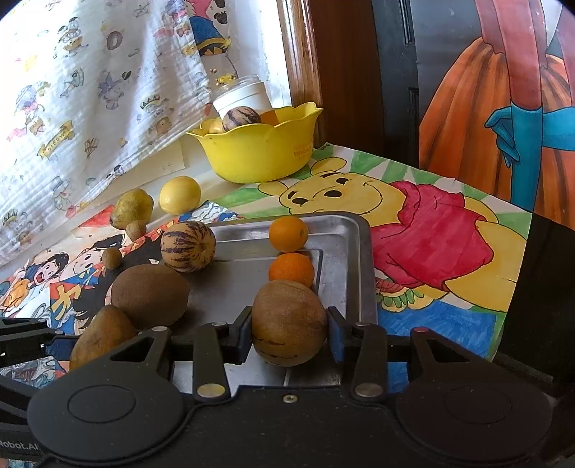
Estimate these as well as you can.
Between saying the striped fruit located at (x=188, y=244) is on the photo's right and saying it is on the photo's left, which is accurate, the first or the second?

the second

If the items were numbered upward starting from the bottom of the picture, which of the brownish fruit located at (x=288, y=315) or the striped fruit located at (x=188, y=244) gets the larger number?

the striped fruit

